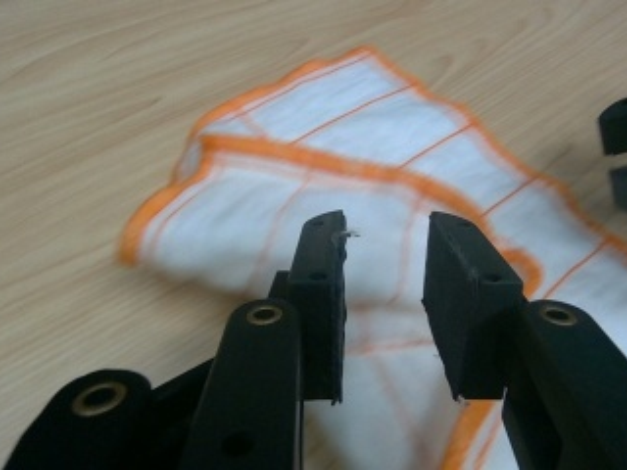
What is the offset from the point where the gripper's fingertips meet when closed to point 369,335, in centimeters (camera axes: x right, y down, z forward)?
(0.2, 3.1, 4.7)

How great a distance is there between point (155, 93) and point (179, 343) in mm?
140

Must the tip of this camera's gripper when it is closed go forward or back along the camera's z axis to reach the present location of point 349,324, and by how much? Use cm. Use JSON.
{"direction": "forward", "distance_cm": 4.9}

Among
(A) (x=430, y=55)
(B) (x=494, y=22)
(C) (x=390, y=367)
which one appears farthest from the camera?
(B) (x=494, y=22)

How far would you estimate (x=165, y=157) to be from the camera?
0.204 meters

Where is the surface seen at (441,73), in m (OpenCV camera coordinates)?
(0.078, -0.098, 0.252)

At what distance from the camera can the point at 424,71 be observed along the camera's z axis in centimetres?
25.3

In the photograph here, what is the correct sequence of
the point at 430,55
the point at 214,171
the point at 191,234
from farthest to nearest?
1. the point at 430,55
2. the point at 214,171
3. the point at 191,234

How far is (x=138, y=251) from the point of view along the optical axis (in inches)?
6.82

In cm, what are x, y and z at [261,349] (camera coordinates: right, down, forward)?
(-0.8, 1.7, 6.4)

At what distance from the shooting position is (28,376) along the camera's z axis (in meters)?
0.147

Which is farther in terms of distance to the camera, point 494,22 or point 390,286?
point 494,22

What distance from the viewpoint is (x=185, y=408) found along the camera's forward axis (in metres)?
0.066

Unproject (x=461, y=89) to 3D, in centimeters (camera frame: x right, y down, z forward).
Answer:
(8.8, -8.7, 24.5)

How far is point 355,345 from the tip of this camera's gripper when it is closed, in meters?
0.057

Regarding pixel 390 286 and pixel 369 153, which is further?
pixel 369 153

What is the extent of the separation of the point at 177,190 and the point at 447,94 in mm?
159

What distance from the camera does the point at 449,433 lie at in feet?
0.456

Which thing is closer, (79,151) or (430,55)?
(79,151)

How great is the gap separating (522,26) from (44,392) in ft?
1.125

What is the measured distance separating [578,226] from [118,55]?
25.9 centimetres

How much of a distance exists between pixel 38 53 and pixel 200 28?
0.089 meters

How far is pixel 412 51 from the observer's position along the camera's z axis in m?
0.263

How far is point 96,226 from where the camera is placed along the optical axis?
0.181 meters

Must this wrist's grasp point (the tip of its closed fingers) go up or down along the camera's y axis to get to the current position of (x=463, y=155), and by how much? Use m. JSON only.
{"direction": "up", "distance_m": 0.047}

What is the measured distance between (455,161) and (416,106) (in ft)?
0.143

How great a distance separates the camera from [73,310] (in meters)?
0.161
